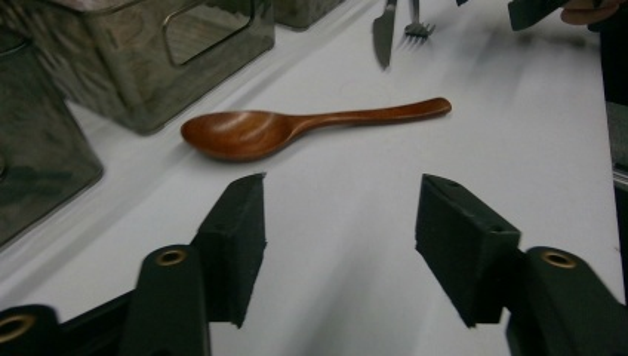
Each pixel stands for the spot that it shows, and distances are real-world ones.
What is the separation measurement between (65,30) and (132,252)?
12.1 centimetres

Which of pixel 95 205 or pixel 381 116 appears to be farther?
pixel 381 116

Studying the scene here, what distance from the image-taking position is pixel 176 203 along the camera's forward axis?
175 millimetres

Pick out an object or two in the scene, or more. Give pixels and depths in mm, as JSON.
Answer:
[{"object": "spoon", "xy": [296, 126], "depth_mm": 204}]

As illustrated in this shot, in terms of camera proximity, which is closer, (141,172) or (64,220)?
(64,220)

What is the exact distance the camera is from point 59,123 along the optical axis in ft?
0.498

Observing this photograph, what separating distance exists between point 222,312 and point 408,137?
6.96 inches

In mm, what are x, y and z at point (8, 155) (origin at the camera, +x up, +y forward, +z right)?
(10, 138, -132)

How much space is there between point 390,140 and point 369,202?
0.182 ft

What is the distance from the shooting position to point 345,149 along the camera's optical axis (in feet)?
0.681

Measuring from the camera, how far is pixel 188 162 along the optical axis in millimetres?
195

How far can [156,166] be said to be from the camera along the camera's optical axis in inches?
7.52

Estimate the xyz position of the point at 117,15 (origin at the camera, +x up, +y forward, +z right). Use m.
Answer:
(0.080, 0.157, -0.097)

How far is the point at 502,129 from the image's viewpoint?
0.748 feet

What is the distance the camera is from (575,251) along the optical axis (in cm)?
16.7

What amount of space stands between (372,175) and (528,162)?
10.5cm

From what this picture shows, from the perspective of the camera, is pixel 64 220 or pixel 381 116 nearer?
pixel 64 220

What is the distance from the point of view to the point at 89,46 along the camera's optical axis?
16.6cm
